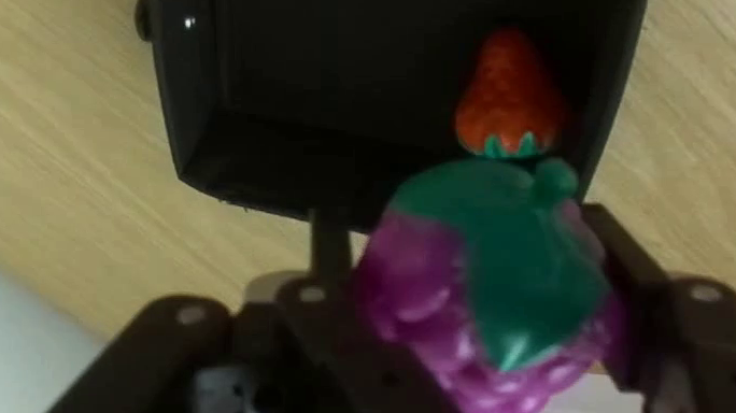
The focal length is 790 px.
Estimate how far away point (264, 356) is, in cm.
11.7
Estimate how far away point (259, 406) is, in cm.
11.8
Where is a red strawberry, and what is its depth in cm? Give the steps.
Location: (509, 95)
Edges: (469, 80), (565, 120)
Apparent size = √((565 - 469)² + (120 - 80)²) = 104 px
Actual size ≈ 4.2 cm
Distance from the camera = focal length × actual size / apparent size = 790 × 4.2 / 104 = 31.9 cm
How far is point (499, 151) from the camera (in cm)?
32.1
